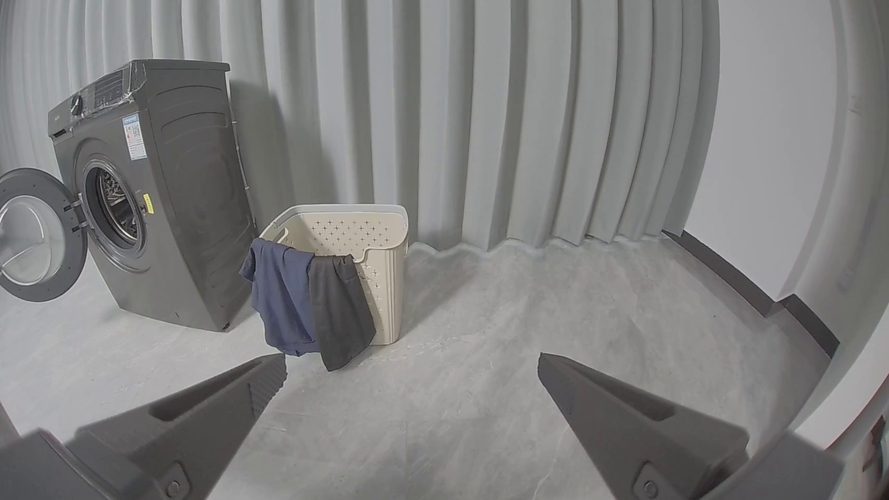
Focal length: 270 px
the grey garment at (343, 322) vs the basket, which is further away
basket
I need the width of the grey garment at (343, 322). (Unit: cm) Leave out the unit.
13.9
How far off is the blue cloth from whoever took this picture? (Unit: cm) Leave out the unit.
60.9
